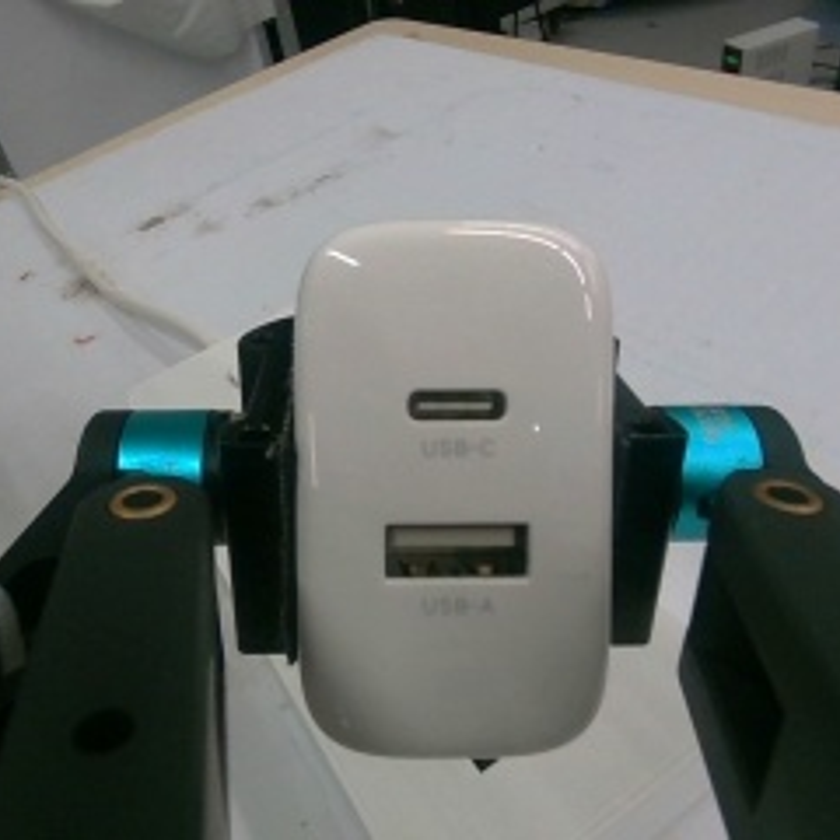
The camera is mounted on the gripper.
### What would the white charger located at x=456, y=316 measure tip to tip? I need it in m. Roughly is fine.
The true length of the white charger located at x=456, y=316, not its pixel size, is 0.06 meters.

